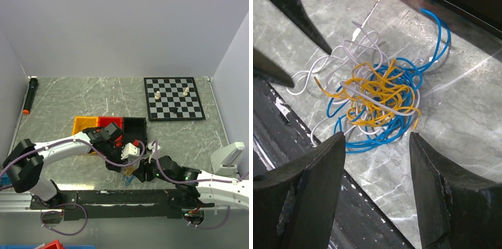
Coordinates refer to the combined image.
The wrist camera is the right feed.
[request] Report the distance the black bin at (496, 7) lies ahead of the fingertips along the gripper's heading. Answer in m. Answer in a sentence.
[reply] For the fingertips to be even with the black bin at (496, 7), the arm must advance 0.054 meters.
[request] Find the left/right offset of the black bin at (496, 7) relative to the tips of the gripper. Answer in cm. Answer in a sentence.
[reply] Centering the tool tip on the black bin at (496, 7) calls for a sideways translation of 7.3 centimeters to the right.
